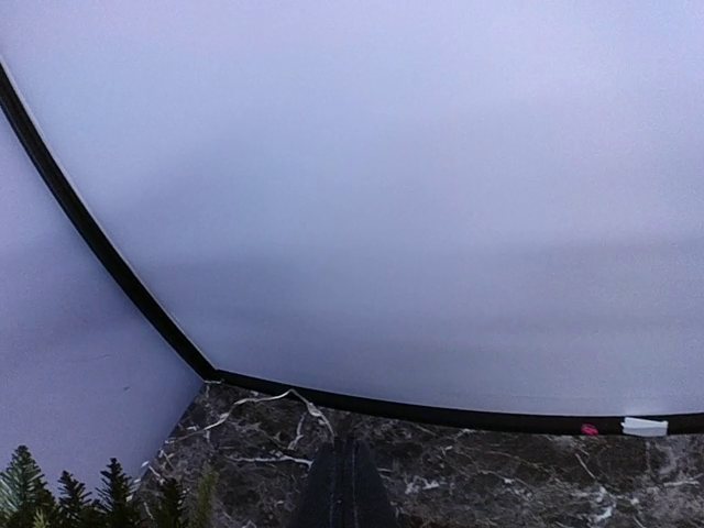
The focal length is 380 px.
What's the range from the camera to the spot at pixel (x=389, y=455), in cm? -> 46.5 cm.
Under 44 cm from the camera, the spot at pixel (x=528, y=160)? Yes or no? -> Yes.
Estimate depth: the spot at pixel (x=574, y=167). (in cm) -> 23.2 cm.
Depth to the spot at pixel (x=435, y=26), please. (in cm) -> 21.2 cm.
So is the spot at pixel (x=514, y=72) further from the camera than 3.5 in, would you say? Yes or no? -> Yes.
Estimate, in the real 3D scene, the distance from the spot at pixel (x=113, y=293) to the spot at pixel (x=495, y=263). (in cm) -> 66.2 cm.
